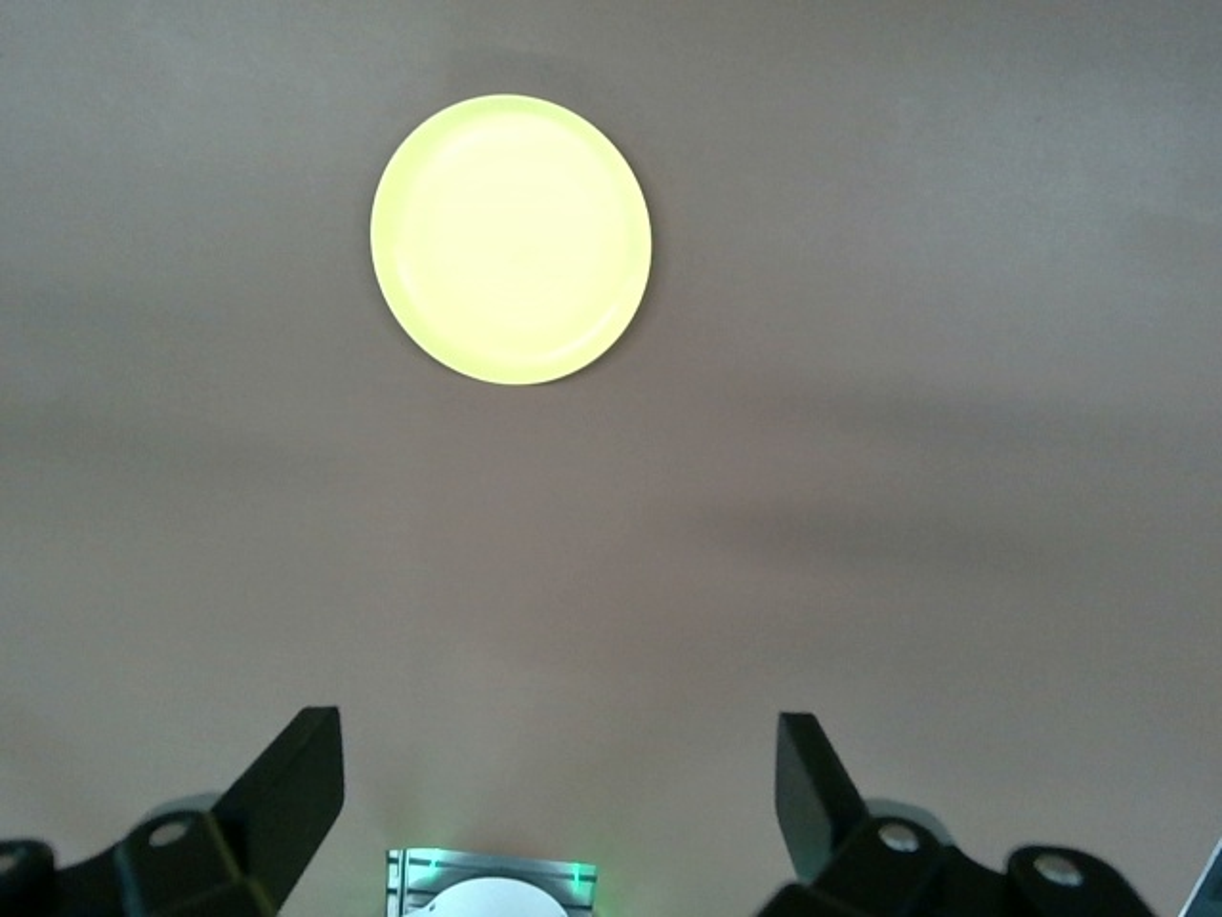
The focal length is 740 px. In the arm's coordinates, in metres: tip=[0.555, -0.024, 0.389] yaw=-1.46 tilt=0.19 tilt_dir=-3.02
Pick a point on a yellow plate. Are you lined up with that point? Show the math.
Yellow plate: pixel (510, 239)
Going straight down, the gripper lands at: (593, 382)
Gap right in the picture ≈ -0.053 m
Gap up in the picture ≈ 0.100 m
Picture right, in the arm's axes = (cos(yaw), sin(yaw)) = (cos(-1.46), sin(-1.46)) = (0.111, -0.994)
Picture up, in the arm's axes = (-sin(yaw), cos(yaw)) = (0.994, 0.111)
Move = gap right × picture right + gap up × picture up = -0.053 × (0.111, -0.994) + 0.100 × (0.994, 0.111) = (0.094, 0.064) m
Target = tip + move = (0.555, -0.024) + (0.094, 0.064) = (0.649, 0.040) m
Distance to move = √(0.094² + 0.064²) = 0.114 m
Lined up (within 0.02 m)? 0.114 ≥ 0.02, so no
